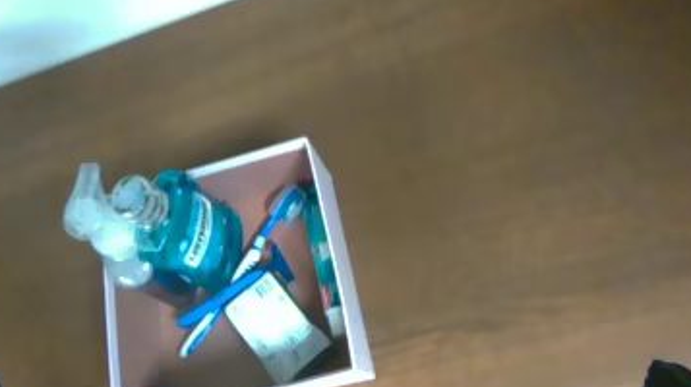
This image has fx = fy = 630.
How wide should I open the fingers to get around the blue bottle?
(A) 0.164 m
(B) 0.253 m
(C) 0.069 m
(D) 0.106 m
(C) 0.069 m
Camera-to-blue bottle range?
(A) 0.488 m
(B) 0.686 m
(A) 0.488 m
